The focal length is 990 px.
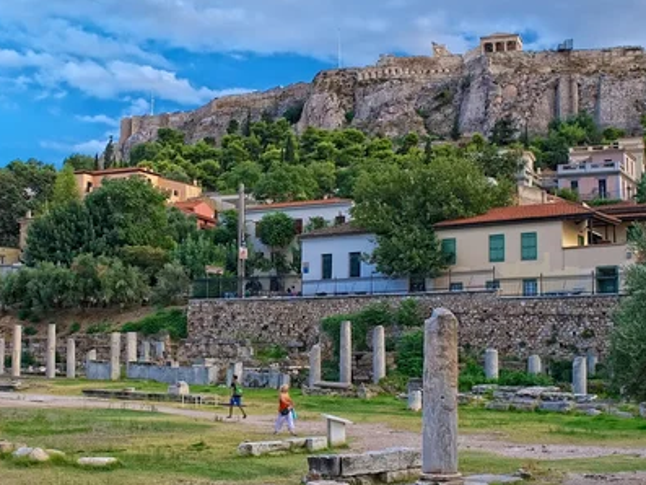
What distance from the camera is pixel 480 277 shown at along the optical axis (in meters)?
47.2

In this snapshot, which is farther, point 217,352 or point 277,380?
point 217,352

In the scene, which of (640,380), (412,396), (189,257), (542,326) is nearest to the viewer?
(640,380)

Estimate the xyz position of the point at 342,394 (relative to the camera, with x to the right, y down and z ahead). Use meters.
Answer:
(0.78, 6.12, 39.79)

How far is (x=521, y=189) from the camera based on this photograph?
221ft

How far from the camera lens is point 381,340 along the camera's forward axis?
139 feet

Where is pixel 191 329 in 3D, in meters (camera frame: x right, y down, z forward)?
(-7.23, 4.78, 53.92)

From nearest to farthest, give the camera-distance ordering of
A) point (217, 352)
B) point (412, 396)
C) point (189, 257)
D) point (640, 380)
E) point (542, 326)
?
point (640, 380) < point (412, 396) < point (542, 326) < point (217, 352) < point (189, 257)

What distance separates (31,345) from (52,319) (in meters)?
2.32

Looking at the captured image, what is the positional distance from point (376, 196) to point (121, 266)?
1774cm

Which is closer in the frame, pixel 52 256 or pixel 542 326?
pixel 542 326

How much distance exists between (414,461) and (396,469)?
0.59 metres

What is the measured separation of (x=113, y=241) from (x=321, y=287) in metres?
19.6

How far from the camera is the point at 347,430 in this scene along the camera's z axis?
25.9 metres

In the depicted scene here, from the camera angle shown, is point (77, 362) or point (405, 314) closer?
point (405, 314)

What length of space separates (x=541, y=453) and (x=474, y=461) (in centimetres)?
274

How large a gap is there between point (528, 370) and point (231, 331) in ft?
56.0

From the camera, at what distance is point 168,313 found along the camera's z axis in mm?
57112

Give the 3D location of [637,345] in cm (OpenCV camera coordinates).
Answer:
(462, 152, 1482)

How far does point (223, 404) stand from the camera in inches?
1406

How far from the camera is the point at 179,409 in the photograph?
1297 inches

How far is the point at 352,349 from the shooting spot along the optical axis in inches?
1846

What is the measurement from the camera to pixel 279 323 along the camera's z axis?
51.0 meters
